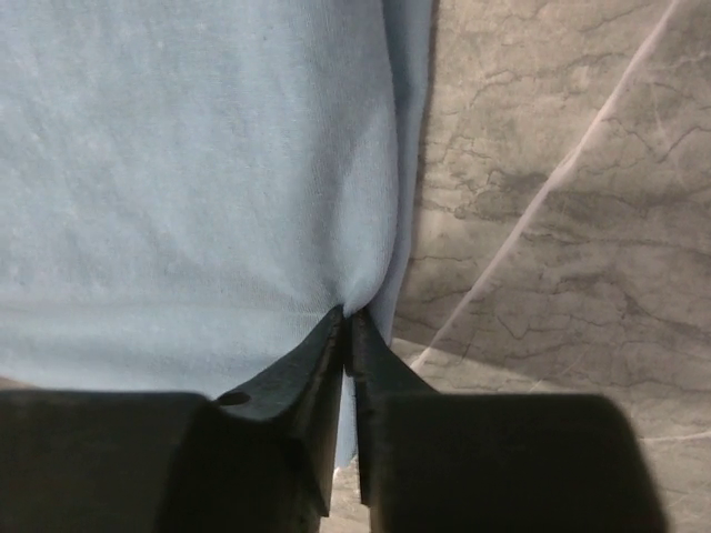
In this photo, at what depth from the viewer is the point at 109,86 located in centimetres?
13.6

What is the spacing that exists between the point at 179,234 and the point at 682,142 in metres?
0.148

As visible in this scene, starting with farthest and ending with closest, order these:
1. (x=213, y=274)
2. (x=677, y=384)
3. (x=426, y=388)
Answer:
(x=213, y=274) → (x=677, y=384) → (x=426, y=388)

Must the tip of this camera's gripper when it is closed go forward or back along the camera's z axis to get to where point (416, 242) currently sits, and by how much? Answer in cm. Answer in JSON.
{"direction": "back", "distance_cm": 1.8}

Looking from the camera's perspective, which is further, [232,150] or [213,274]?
[213,274]

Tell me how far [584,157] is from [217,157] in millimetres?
104

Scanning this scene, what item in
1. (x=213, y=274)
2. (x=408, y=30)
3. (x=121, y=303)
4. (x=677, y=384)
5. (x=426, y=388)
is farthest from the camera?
(x=121, y=303)

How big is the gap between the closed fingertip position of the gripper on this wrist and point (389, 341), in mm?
16

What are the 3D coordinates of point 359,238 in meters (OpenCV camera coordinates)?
(-0.002, -0.008, 0.130)

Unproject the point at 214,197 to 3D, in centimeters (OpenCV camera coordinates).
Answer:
(-4.9, -2.2, 14.2)

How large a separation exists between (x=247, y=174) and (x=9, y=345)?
0.169m

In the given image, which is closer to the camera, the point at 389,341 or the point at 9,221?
the point at 389,341

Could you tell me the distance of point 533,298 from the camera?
12.6cm

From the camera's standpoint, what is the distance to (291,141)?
12.3cm

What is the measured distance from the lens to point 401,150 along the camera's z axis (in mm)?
117

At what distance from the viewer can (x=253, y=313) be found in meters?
0.160

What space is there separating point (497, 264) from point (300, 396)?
7.4 centimetres

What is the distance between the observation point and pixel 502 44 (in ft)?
0.325

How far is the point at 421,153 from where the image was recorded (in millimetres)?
118

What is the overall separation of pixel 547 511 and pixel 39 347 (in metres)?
0.243

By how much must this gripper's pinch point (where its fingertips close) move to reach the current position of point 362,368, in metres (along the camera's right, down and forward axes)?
(0.005, 0.003, -0.057)

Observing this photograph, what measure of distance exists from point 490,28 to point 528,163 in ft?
0.108

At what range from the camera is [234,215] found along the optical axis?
5.62 inches

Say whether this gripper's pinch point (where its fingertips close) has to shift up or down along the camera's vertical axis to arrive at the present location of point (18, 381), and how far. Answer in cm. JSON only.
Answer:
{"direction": "down", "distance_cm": 4.0}

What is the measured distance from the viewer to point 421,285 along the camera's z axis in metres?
0.138

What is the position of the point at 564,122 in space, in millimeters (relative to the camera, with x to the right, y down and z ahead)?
(47, -33, 102)

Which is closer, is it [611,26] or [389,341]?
[611,26]
